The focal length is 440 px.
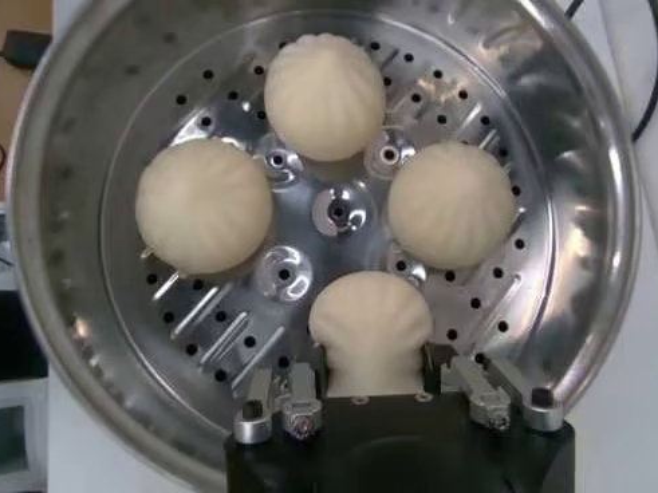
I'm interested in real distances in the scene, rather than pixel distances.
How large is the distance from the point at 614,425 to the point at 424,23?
0.40 m

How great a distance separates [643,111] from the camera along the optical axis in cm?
42.8

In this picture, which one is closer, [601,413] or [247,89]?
[247,89]

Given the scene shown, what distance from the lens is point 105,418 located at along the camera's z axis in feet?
0.60

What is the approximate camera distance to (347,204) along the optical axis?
0.924 feet

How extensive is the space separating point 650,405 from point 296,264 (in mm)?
386

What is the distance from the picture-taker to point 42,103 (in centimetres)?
21.3

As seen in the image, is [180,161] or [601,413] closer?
[180,161]

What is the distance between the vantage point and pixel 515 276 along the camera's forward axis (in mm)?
273

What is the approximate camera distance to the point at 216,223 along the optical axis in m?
0.24

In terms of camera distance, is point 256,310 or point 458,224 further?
point 256,310

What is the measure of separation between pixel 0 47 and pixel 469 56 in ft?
4.78

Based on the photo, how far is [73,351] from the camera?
0.19 meters

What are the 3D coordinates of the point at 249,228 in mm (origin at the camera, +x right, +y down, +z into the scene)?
(-43, -10, 248)

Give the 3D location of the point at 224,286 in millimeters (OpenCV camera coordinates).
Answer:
(-62, 24, 269)

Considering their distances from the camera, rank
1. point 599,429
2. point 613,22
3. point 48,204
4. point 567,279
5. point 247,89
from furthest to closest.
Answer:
point 613,22 > point 599,429 > point 247,89 > point 567,279 > point 48,204

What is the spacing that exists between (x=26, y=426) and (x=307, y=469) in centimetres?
94.0

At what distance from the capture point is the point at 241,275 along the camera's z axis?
0.889ft

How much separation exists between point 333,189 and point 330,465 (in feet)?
0.60

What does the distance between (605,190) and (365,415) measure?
0.17 metres

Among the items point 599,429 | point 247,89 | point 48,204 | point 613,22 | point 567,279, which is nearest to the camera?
point 48,204

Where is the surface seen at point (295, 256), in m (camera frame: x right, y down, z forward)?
(-0.020, 0.006, 0.275)

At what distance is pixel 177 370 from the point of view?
25.5cm
